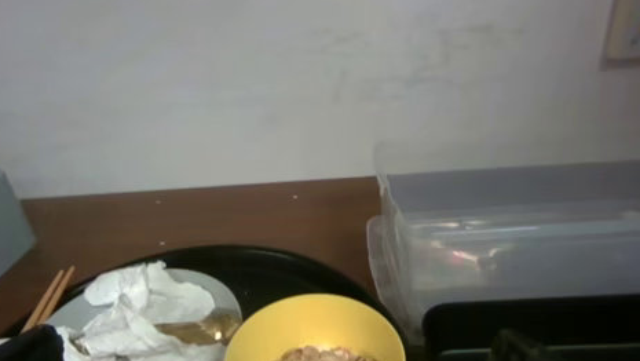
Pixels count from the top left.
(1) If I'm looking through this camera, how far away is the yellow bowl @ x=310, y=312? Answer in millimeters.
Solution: 348
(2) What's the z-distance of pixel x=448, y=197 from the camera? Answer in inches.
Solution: 20.5
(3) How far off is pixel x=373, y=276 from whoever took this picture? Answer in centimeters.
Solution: 43.6
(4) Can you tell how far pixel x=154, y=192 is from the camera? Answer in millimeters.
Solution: 660
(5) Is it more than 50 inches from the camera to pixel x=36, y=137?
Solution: no
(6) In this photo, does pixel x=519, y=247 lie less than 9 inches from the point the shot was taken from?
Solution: no
